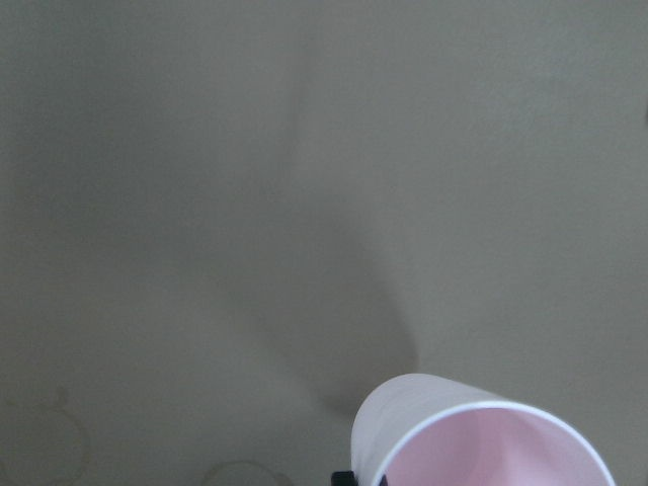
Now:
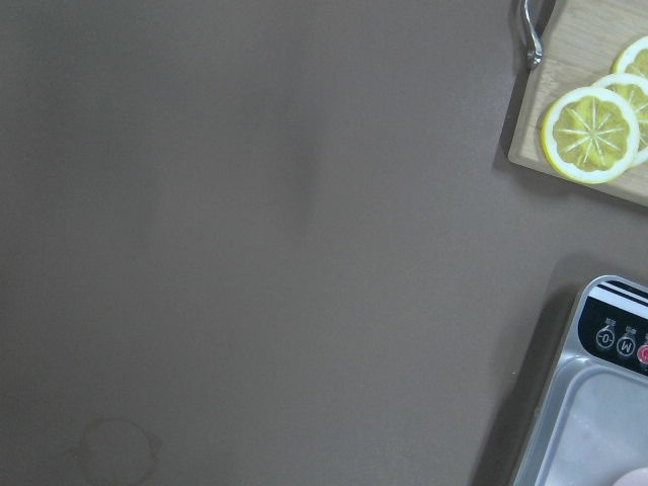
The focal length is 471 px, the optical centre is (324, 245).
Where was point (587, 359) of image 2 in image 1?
out of view
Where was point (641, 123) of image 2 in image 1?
out of view
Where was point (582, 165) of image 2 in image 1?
out of view
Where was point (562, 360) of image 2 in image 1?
out of view
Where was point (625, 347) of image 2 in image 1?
out of view
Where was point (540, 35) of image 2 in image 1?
out of view
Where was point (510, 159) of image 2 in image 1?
out of view
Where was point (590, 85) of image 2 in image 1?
out of view
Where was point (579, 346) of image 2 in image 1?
out of view
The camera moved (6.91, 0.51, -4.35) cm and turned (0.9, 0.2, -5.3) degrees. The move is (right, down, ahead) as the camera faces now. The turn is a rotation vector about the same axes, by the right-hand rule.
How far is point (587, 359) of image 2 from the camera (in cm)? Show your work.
Same point in image 1: out of view, so can't triangulate
Depth ≈ 28.3 cm
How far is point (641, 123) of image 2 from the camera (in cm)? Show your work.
Same point in image 1: out of view, so can't triangulate
Depth ≈ 28.6 cm
